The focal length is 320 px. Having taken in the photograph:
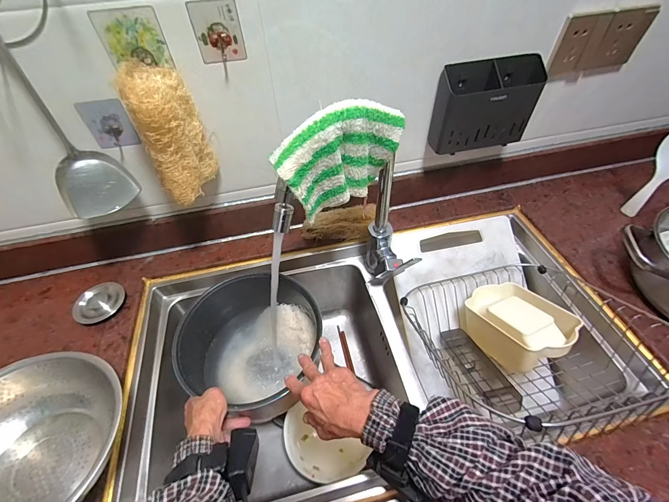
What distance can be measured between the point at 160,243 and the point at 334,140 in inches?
18.34

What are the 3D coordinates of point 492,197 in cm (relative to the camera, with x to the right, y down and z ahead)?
(37.3, -12.6, 75.1)

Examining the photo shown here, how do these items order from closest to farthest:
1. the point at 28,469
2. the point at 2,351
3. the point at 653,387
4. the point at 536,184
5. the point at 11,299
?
the point at 28,469, the point at 653,387, the point at 2,351, the point at 11,299, the point at 536,184

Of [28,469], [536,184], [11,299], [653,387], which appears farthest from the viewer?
[536,184]

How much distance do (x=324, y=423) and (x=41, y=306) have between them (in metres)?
0.581

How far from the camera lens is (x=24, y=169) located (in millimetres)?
498

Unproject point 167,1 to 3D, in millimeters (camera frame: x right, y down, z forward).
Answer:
(-207, -310, 393)

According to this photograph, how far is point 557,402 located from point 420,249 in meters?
0.334

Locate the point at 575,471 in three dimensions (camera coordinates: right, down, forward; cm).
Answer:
(19.9, 18.2, 26.2)

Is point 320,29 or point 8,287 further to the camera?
point 8,287

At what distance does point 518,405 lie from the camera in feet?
1.568

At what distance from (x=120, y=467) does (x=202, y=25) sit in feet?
1.982

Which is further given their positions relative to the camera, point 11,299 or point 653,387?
point 11,299

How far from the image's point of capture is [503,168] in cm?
73.5

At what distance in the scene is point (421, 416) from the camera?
338mm

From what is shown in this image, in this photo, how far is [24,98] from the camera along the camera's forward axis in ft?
1.419

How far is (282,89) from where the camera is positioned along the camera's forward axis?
50.1 cm

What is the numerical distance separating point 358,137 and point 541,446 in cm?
36.4

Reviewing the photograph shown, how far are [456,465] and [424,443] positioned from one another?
3.3cm

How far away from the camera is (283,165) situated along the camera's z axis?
352 millimetres

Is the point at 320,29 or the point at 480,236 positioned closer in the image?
the point at 320,29

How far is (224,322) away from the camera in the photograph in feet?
2.059

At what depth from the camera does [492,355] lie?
565 mm
